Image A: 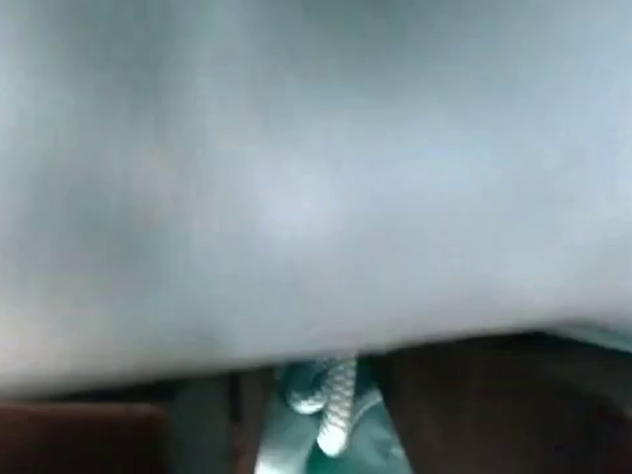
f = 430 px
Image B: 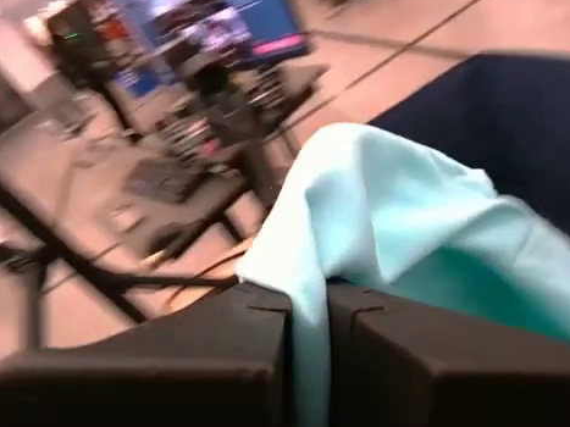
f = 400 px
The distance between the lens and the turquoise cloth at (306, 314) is 3.1in.
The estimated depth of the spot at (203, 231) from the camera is 41.9in.
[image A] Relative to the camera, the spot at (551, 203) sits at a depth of 3.9in.
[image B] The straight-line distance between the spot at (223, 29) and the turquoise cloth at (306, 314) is 43.9in.
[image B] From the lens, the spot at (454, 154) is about 27.3in away.
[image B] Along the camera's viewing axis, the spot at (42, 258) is 24.7in out.
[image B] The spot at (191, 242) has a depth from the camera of 41.2in.
